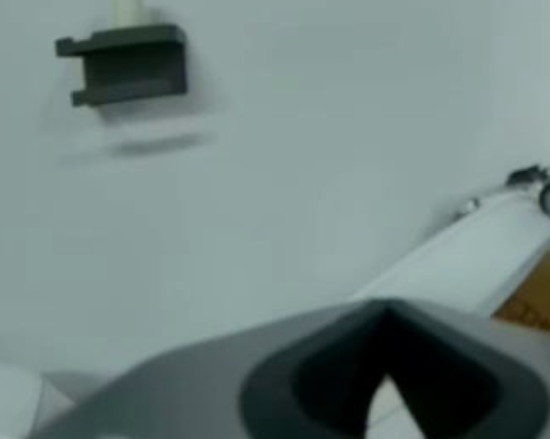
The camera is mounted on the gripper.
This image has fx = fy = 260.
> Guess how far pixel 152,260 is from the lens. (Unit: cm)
54.8 centimetres.
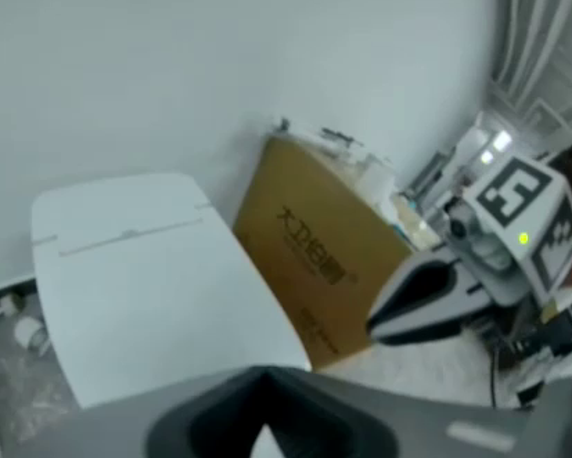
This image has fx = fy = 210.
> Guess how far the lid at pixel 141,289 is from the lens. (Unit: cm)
28.2 centimetres.
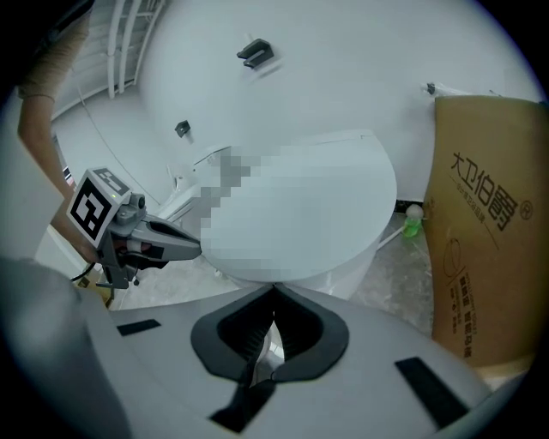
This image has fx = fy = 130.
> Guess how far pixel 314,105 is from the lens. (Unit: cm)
53.0 centimetres.
